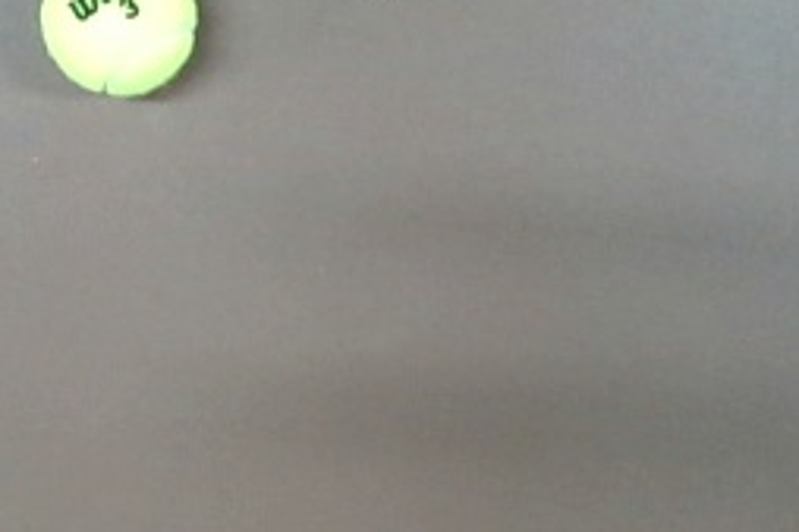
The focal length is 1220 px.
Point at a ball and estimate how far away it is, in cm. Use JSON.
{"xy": [117, 14], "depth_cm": 51.8}
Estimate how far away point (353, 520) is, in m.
0.631
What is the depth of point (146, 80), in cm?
53.8
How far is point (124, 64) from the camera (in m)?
0.529
